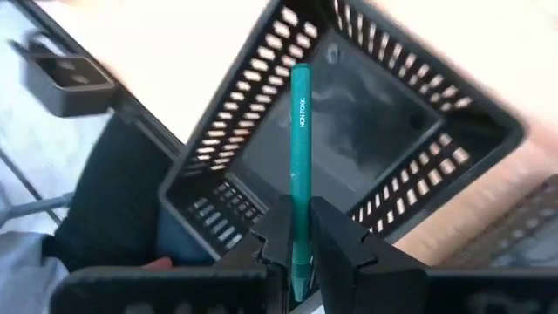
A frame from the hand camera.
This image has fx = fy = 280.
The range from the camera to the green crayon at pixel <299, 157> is 10 centimeters.
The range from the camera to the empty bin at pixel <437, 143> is 15 centimeters.
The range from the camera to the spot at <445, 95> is 12 centimeters.
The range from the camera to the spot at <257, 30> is 13 centimeters.
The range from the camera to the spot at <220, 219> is 19 centimeters.
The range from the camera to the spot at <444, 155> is 13 centimeters.
